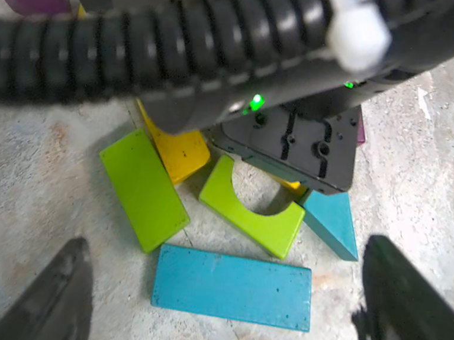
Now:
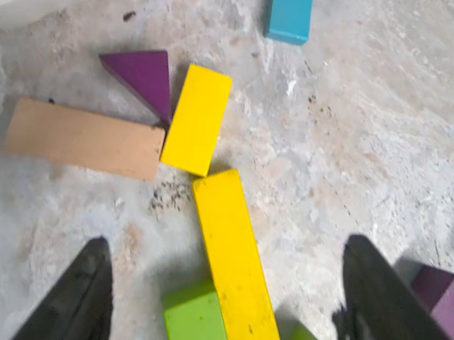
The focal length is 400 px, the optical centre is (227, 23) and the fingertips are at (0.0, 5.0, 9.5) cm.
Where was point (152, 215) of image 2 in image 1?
[74, 111]
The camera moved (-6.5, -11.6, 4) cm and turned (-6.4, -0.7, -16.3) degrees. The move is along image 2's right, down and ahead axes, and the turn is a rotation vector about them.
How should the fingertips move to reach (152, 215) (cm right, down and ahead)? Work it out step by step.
In image 1: (74, 111)
Lens distortion: small
Without the rotation = (74, 111) rotated by (6.4, 0.7, 16.3) degrees = (69, 21)
Shift in y = 21 − 215 = -194 px
Pixels from centre = 21 − 23 = -2 px
Depth = (focal length × move down − pixels from centre × move ahead) / shift = (400 × (-11.6) − (-2) × 4) / (-194) = (-4640 − (-8)) / (-194) = -4632 / (-194) = 23.9 cm
Right of the camera ≈ -4.5 cm
Down from the camera ≈ 10.8 cm
Offset = (right, down, depth) − fingertips = (-4.5, 10.8, 23.9) − (0.0, 5.0, 9.5) = (-4.5, 5.8, 14.4) cm
Between the fingers? no
